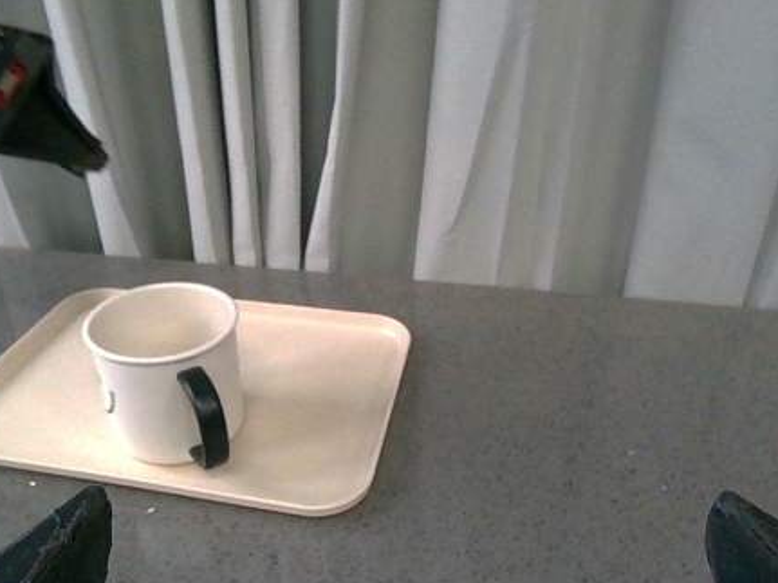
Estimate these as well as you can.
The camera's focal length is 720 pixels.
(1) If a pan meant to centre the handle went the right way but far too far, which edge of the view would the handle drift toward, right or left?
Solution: right
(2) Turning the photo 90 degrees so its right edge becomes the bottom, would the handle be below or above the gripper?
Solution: above
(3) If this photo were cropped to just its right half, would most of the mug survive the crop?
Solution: no
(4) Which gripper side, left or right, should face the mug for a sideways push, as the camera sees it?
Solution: left
